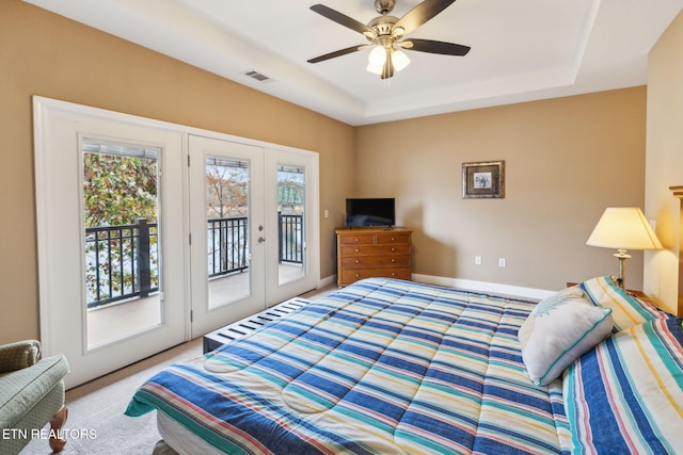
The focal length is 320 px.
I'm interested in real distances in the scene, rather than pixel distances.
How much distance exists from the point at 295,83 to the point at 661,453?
3.73 metres

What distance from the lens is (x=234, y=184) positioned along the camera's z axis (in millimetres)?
3516

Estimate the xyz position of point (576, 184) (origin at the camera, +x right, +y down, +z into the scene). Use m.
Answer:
(2.89, -0.52, 3.98)

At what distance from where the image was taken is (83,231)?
2354 millimetres

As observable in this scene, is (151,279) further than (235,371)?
Yes

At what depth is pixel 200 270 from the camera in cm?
318

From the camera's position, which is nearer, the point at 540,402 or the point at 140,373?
the point at 540,402

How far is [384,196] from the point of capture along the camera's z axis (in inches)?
211

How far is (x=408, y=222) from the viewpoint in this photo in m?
5.17

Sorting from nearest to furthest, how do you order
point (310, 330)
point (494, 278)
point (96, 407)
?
point (310, 330)
point (96, 407)
point (494, 278)

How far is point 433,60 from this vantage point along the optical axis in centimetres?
337

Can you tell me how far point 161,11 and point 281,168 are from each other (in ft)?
6.64

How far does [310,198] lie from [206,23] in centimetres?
243

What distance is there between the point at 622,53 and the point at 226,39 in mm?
3437

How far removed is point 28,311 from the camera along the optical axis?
6.91ft

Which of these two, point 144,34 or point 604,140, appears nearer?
point 144,34

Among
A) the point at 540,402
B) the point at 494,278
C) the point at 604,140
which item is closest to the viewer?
the point at 540,402

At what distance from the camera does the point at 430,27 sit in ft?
9.02

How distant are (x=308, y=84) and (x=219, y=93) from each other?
1033 mm

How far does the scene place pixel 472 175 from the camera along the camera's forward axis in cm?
458

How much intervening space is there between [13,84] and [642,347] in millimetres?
3432

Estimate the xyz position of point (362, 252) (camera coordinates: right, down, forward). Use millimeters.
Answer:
(297, 350, 4621)

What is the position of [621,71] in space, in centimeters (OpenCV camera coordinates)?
(277, -154, 321)
